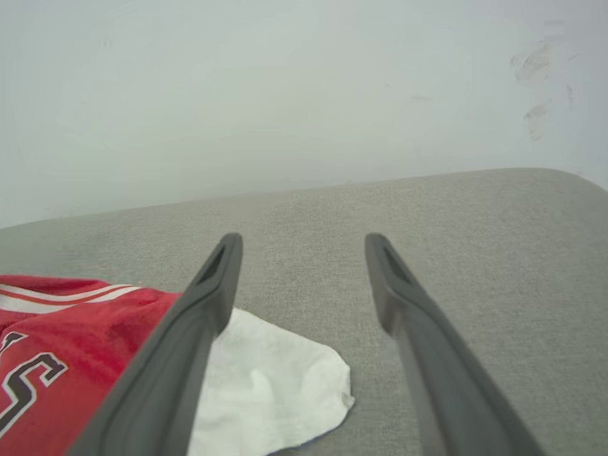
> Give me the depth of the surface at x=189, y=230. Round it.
41 cm.
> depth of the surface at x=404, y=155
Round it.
I'd estimate 61 cm.
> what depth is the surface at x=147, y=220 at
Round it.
The camera is 46 cm from the surface at x=147, y=220.
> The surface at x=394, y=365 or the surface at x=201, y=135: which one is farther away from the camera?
Probably the surface at x=201, y=135.
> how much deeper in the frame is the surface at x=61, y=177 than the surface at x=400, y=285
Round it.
The gap is 61 cm.
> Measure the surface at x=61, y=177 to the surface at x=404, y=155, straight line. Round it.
They're about 77 cm apart.
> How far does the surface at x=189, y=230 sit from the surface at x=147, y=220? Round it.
My estimate is 10 cm.
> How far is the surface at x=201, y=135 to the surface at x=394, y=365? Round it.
Straight line: 55 cm.
